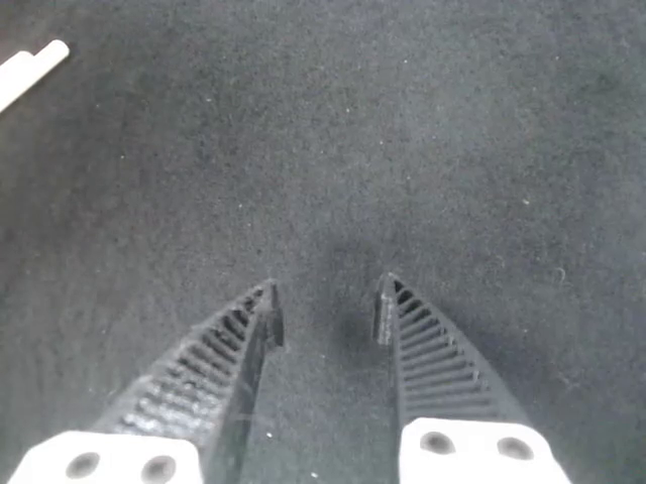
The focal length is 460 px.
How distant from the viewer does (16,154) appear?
0.158m

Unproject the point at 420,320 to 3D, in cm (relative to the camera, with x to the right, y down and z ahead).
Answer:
(2.6, 2.1, 11.4)

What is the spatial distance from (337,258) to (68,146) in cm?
9.9

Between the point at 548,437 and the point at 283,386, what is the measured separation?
80mm

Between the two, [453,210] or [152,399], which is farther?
[453,210]

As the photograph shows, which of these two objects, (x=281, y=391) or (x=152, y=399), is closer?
(x=152, y=399)

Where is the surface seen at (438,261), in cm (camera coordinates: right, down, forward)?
(3.8, 0.8, 14.3)

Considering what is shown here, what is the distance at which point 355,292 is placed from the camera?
14.4 cm

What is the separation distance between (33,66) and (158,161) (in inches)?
2.26

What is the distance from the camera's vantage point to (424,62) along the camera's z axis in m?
0.151

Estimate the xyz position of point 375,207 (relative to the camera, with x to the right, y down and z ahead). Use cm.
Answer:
(1.9, -0.9, 14.7)

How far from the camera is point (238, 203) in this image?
0.492 ft

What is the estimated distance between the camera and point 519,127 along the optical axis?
14.6cm

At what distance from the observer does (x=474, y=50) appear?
5.92 inches

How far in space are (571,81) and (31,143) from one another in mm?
180

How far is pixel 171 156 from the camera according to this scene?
6.06 inches

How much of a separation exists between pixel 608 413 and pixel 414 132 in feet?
0.335

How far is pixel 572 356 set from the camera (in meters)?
0.137

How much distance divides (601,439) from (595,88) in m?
0.107

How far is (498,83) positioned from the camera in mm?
148
